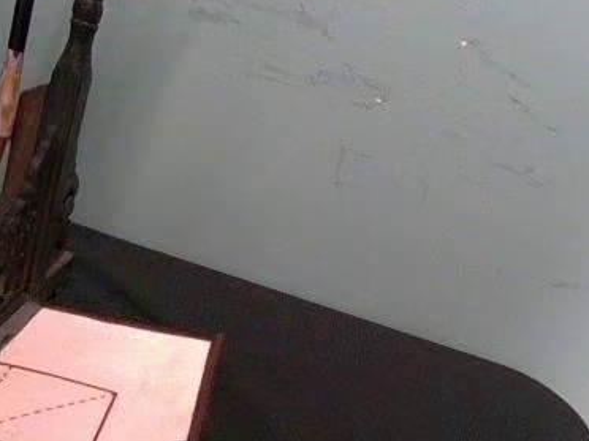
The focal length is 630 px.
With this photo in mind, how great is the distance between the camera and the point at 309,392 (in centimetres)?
34.9

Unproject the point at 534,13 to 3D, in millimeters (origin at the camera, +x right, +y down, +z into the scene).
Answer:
(148, -128, 392)

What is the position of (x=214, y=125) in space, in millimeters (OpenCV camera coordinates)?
(-53, -62, 416)

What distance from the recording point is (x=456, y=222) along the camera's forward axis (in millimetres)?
435

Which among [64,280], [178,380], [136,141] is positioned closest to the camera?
[178,380]

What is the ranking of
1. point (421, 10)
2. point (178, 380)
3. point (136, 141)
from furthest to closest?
point (136, 141) → point (421, 10) → point (178, 380)

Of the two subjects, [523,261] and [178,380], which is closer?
[178,380]

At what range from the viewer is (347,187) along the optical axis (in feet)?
1.404

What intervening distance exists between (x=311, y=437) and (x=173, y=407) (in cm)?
7.3

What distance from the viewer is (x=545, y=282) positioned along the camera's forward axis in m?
0.449

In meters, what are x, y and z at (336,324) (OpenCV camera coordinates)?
(0.029, 0.073, 0.432)

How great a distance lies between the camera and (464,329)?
18.18 inches

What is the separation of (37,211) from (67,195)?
2.8 centimetres

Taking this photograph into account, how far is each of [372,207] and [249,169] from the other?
88mm

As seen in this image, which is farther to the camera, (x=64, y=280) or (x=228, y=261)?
(x=228, y=261)

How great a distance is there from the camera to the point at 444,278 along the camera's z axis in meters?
0.449

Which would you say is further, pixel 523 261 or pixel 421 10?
pixel 523 261

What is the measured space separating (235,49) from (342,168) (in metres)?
0.103

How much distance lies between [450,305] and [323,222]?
0.115 meters

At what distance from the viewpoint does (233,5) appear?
39.3cm

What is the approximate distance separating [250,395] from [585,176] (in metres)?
0.271

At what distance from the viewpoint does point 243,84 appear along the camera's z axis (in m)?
0.407

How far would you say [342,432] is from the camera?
1.078 feet
